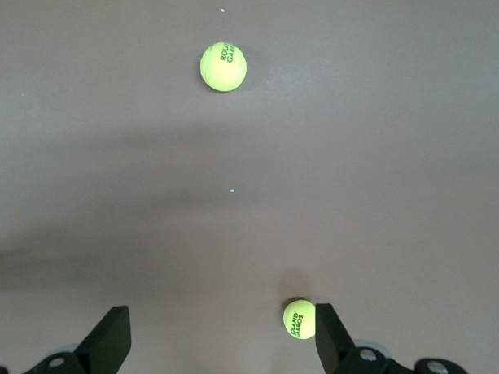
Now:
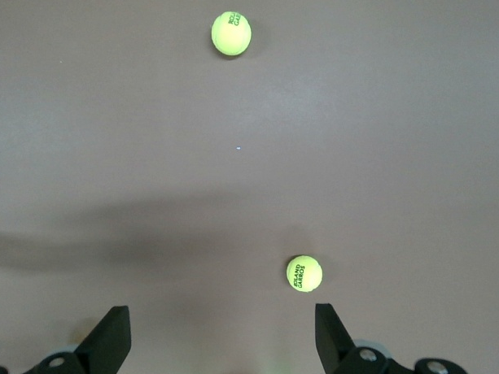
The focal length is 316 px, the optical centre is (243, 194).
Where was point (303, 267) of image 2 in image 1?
[301, 317]
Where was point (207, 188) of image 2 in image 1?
[199, 232]
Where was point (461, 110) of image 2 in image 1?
[474, 148]
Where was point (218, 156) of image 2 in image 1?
[210, 199]
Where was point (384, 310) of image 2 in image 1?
[381, 346]
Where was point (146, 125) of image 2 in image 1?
[127, 166]
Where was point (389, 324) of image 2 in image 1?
hidden
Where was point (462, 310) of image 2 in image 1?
[459, 345]
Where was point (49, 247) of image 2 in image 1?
[27, 294]
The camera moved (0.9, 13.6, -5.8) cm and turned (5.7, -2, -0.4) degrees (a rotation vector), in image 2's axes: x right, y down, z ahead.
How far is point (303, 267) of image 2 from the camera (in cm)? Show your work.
Same point in image 1: (301, 317)
Lens distortion: small
Without the rotation = (301, 317) rotated by (-5.7, 2, 0.4) degrees = (314, 356)
Shift in y = 356 - 267 = 89 px
Pixels from centre = 356 - 194 = 162 px
Depth = (focal length · move down - pixels from centre · move ahead) / shift = (316 · 13.6 - 162 · (-5.8)) / 89 = (4297.6 - (-939.6)) / 89 = 5237.2 / 89 = 58.8 cm
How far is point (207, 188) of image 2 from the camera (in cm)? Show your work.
Same point in image 1: (199, 232)
Lens distortion: small
Without the rotation = (199, 232) rotated by (-5.7, 2, 0.4) degrees = (209, 264)
Shift in y = 264 - 188 = 76 px
Pixels from centre = 264 - 194 = 70 px
Depth = (focal length · move down - pixels from centre · move ahead) / shift = (316 · 13.6 - 70 · (-5.8)) / 76 = (4297.6 - (-406)) / 76 = 4703.6 / 76 = 61.9 cm
